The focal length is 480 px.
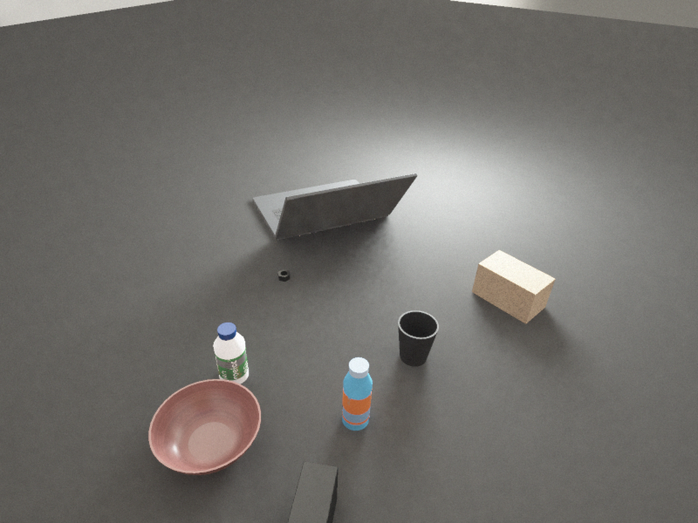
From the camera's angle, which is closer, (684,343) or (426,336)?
(426,336)

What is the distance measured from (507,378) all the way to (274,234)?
653mm

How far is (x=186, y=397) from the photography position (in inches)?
30.84

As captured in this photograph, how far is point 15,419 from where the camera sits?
0.78 meters

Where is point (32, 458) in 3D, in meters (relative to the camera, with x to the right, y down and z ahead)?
(-0.478, 0.299, 0.729)

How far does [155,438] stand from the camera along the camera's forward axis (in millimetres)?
718

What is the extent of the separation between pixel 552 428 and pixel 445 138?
4.128ft

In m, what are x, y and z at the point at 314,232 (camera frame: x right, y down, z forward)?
(-0.090, -0.076, 1.258)

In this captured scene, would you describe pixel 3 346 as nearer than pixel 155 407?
No

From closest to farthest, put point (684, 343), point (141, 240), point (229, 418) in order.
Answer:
point (229, 418) < point (684, 343) < point (141, 240)

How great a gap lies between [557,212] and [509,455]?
0.85 metres

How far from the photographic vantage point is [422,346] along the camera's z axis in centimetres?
85.8

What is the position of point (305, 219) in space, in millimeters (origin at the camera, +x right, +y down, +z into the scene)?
(-104, -102, 1166)

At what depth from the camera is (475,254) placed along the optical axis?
1.20 m

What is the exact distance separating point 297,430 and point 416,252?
573 millimetres

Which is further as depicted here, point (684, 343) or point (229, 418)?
point (684, 343)

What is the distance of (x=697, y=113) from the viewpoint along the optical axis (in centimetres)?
214.3

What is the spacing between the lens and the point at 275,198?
1.38 meters

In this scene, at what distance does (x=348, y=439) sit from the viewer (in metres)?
0.77

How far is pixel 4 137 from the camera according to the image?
5.552ft

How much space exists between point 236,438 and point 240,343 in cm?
15.1

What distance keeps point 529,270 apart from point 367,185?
40.0 centimetres

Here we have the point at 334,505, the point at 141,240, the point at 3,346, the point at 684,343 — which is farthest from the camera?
the point at 141,240
